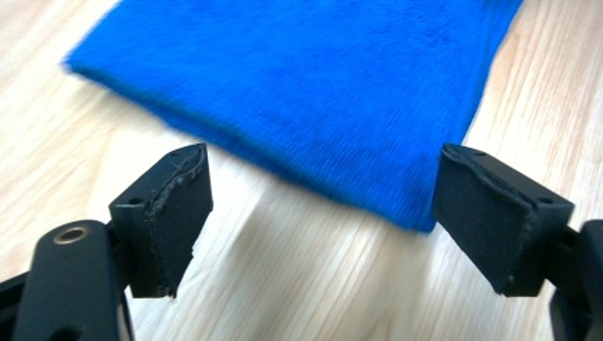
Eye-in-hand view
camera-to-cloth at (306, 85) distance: 13 cm
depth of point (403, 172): 10 cm
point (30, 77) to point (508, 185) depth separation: 8 cm
